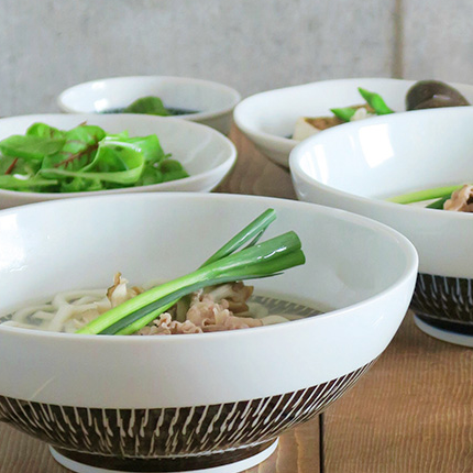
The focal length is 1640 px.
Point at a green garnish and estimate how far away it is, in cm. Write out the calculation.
Position in the image: (207, 275)
Opposite edges: (77, 332), (297, 235)
Apparent size = √((297 − 77)² + (332 − 235)²) = 240 px
Real size ≈ 10.4 cm
Depth = focal length × real size ÷ apparent size = 1640 × 10.4 ÷ 240 = 71.1 cm
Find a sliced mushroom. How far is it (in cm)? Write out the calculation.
Position in the image: (432, 96)
Opposite edges: (405, 95), (466, 99)
Apparent size = √((466 − 405)² + (99 − 95)²) = 61 px
Real size ≈ 3.8 cm
Depth = focal length × real size ÷ apparent size = 1640 × 3.8 ÷ 61 = 102.2 cm
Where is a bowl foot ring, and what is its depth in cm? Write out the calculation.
Position in the image: (164, 465)
Opposite edges: (63, 465), (274, 450)
Apparent size = √((274 − 63)² + (465 − 450)²) = 212 px
Real size ≈ 8.6 cm
Depth = focal length × real size ÷ apparent size = 1640 × 8.6 ÷ 212 = 66.5 cm
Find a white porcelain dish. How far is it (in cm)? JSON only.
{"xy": [319, 99], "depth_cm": 116.6}
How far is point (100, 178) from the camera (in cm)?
88.9
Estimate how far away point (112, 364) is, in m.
0.608
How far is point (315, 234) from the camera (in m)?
0.743
